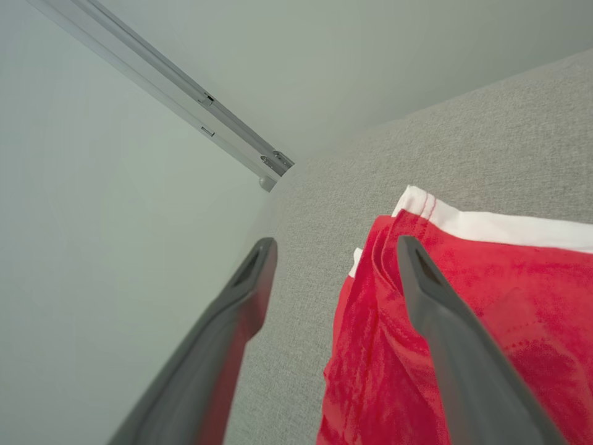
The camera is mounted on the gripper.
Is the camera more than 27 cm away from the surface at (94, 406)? yep
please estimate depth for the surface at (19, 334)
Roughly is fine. 60 cm
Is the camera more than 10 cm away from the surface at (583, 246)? yep
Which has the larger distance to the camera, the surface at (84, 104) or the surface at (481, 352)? the surface at (84, 104)
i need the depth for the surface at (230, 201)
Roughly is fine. 93 cm
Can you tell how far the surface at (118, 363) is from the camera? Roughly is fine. 70 cm
